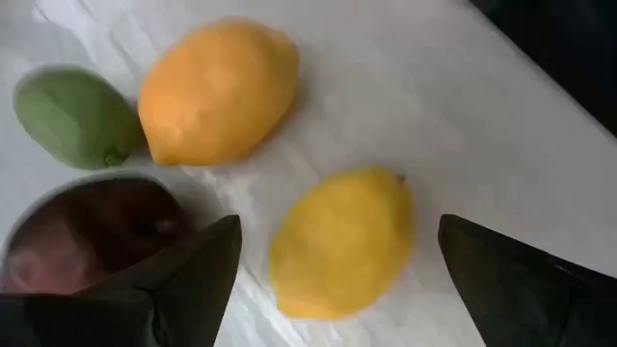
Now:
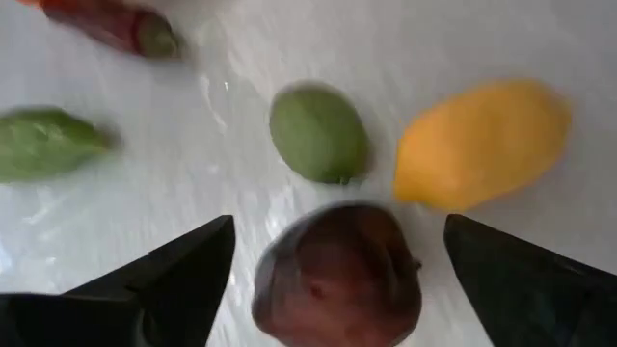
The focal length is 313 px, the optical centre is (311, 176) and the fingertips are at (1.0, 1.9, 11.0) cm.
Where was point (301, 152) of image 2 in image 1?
[49, 138]
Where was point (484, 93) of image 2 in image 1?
[193, 38]
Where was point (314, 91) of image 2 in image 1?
[49, 74]
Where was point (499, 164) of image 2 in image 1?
[212, 105]
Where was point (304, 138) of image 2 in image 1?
[47, 123]
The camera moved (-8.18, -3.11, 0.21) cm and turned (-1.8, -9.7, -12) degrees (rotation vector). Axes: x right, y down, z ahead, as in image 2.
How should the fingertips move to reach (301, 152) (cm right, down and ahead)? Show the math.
Match in image 1: (49, 138)
Lens distortion: small
Without the rotation = (49, 138) rotated by (1.8, 9.7, 12) degrees = (140, 90)
Parallax in x = 140 − 301 = -161 px
Pixels from centre = 140 − 311 = -171 px
Depth = (focal length × move right − pixels from centre × move ahead) / parallax = (313 × (-8.18) − (-171) × 0.21) / (-161) = (-2560.34 − (-35.91)) / (-161) = -2524.43 / (-161) = 15.7 cm
Right of the camera = (x − centre x) × depth / focal length = (301 − 311) × 15.7 / 313 = -0.5 cm
Down from the camera = (y − centre y) × depth / focal length = (152 − 176) × 15.7 / 313 = -1.2 cm
From the fingertips = (right, down, depth) − fingertips = (-0.5, -1.2, 15.7) − (1.0, 1.9, 11.0) = (-1.5, -3.1, 4.7) cm
Would the fingertips close on that exact spot? no
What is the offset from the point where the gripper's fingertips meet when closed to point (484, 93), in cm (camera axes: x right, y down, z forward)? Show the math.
Match in image 1: (193, 38)
Lens distortion: small
Without the rotation = (193, 38) rotated by (1.8, 9.7, 12) degrees = (280, 16)
Parallax in x = 280 − 484 = -204 px
Pixels from centre = 280 − 311 = -31 px
Depth = (focal length × move right − pixels from centre × move ahead) / parallax = (313 × (-8.18) − (-31) × 0.21) / (-204) = (-2560.34 − (-6.51)) / (-204) = -2553.83 / (-204) = 12.5 cm
Right of the camera = (x − centre x) × depth / focal length = (484 − 311) × 12.5 / 313 = 6.9 cm
Down from the camera = (y − centre y) × depth / focal length = (93 − 176) × 12.5 / 313 = -3.3 cm
From the fingertips = (right, down, depth) − fingertips = (6.9, -3.3, 12.5) − (1.0, 1.9, 11.0) = (5.9, -5.2, 1.5) cm
Would the fingertips close on that exact spot? no
